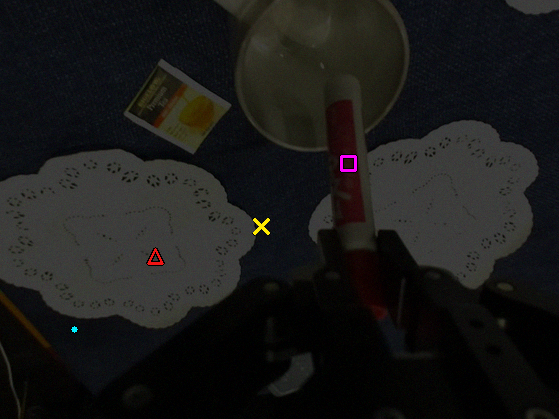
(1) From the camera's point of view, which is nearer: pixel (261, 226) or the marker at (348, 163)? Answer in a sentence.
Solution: When pixel (261, 226) and the marker at (348, 163) are compared by distance to the camera, the closer is the marker at (348, 163).
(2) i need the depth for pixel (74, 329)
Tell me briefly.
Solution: From the lens, pixel (74, 329) is about 0.495 m away.
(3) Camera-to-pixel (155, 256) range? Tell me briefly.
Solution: The range from the camera to pixel (155, 256) is 0.439 m.
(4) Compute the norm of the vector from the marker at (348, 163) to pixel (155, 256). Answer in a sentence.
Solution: Between the marker at (348, 163) and pixel (155, 256), the distance is 0.309 m.
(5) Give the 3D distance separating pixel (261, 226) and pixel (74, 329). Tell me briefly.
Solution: distance from pixel (261, 226) to pixel (74, 329) is roughly 0.257 m
